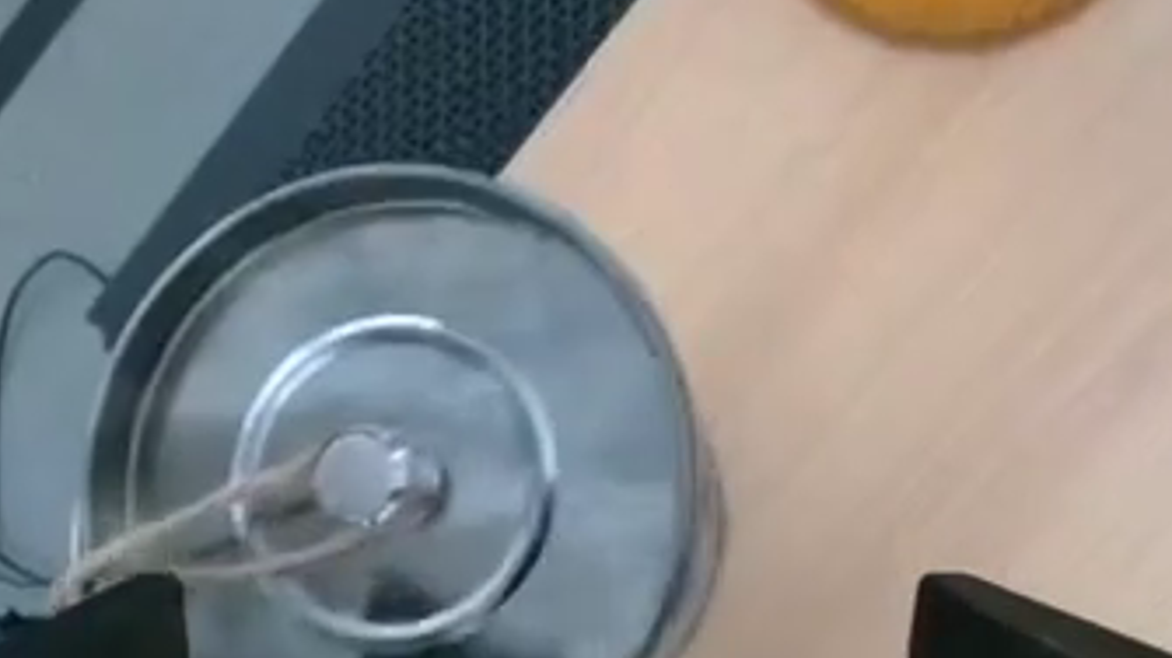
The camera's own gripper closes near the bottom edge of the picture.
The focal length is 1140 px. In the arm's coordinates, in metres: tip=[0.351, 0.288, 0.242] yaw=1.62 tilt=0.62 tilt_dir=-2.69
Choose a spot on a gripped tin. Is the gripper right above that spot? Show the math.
Gripped tin: pixel (404, 306)
Where the gripper would land: (586, 641)
Gap right in the image ≈ -0.021 m
Gap up in the image ≈ 0.039 m
Image right, in the arm's axes = (cos(yaw), sin(yaw)) = (cos(1.62), sin(1.62)) = (-0.049, 0.999)
Image up, in the arm's axes = (-sin(yaw), cos(yaw)) = (-0.999, -0.049)
Move = gap right · image right + gap up · image up = -0.021 · (-0.049, 0.999) + 0.039 · (-0.999, -0.049) = (-0.038, -0.023) m
New position = tip + move = (0.351, 0.288) + (-0.038, -0.023) = (0.313, 0.265) m
Distance to move = √((-0.038)² + (-0.023)²) = 0.044 m
Lined up (within 0.02 m)? 0.044 ≥ 0.02, so no
